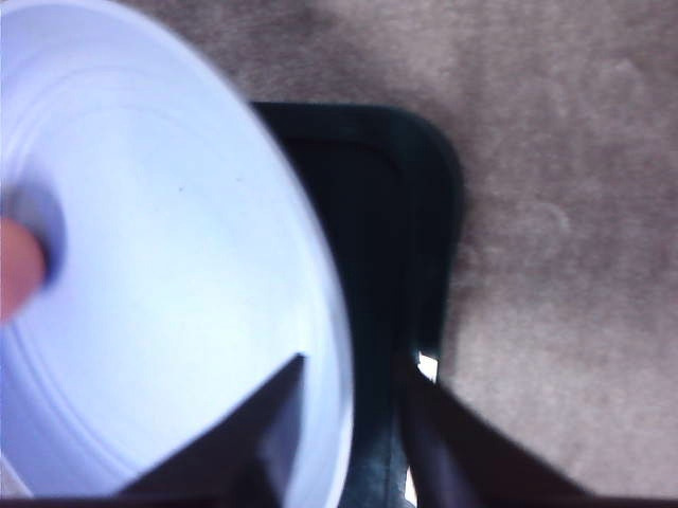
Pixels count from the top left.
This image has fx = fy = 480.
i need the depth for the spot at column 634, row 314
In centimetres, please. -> 11.5 centimetres
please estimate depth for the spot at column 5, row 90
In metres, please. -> 0.146 metres
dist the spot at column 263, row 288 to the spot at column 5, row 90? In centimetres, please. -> 10.0 centimetres
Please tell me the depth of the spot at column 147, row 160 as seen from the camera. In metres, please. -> 0.141 metres
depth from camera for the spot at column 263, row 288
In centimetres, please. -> 13.7 centimetres
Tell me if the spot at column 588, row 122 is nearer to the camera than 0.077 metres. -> No
